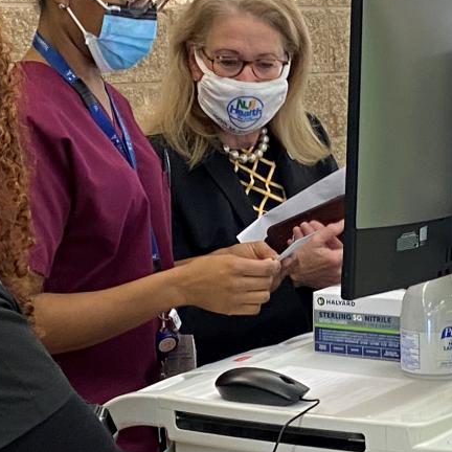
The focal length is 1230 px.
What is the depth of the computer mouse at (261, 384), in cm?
141.8
